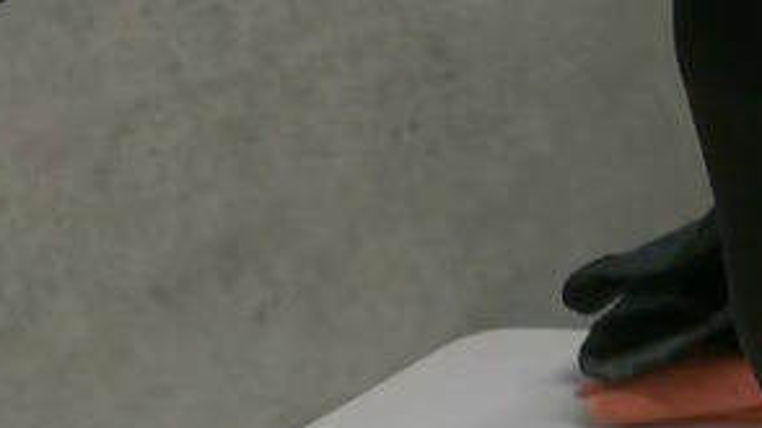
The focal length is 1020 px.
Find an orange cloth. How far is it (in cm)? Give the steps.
Position in the image: (693, 400)
Edges: (682, 362), (683, 424)
Apparent span = sqrt((683 - 682)^2 + (424 - 362)^2) = 62 px
Real span: about 4.0 cm
Distance from the camera = focal length * real span / apparent span = 1020 * 4.0 / 62 = 65.8 cm
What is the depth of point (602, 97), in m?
1.16
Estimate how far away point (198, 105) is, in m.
0.82
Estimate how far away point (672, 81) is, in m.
1.25
